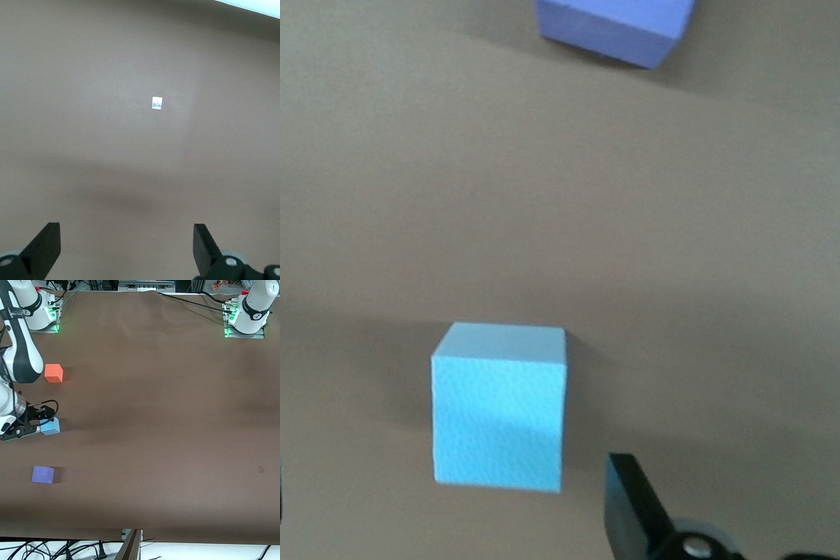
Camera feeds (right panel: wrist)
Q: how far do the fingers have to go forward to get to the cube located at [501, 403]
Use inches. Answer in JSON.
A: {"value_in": 3.0}
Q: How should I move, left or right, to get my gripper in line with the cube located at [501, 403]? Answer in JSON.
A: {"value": "right"}
